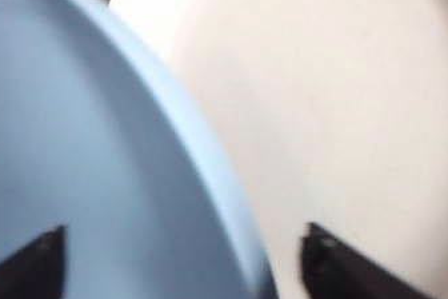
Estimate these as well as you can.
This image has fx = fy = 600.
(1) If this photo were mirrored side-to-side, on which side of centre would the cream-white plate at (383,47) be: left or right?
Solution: Left
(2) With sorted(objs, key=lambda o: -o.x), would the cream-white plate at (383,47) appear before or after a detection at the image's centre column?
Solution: Before
